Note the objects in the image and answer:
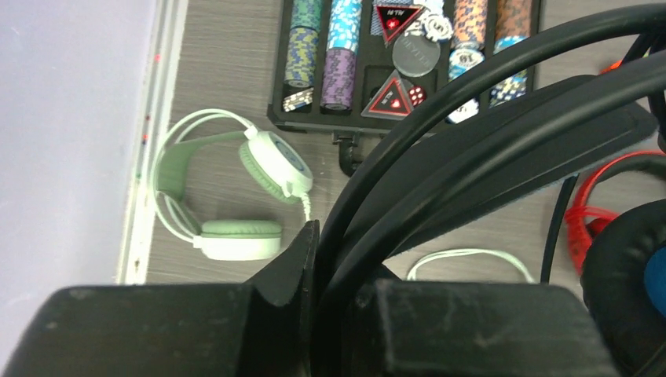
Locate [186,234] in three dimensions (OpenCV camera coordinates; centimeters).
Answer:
(-21.8, 6.5, 50.3)

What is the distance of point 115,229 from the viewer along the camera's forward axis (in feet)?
1.807

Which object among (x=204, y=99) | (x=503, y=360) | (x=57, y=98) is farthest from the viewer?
(x=204, y=99)

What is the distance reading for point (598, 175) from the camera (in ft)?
1.346

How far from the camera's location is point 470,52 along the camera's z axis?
1.357ft

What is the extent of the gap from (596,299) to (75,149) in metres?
0.573

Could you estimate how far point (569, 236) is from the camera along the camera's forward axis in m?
0.418

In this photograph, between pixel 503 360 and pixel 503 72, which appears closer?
pixel 503 360

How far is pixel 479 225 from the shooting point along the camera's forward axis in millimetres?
456

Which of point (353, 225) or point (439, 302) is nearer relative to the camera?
point (439, 302)

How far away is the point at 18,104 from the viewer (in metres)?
0.378

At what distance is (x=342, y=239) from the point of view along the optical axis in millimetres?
97

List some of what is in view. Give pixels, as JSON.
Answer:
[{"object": "headband", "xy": [510, 102]}]

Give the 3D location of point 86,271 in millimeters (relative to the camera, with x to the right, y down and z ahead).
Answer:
(-369, 121, 503)

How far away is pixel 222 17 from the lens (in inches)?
20.22

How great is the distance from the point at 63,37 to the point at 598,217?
0.694 metres

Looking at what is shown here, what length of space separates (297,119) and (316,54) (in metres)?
0.088

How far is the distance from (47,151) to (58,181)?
4.3 centimetres
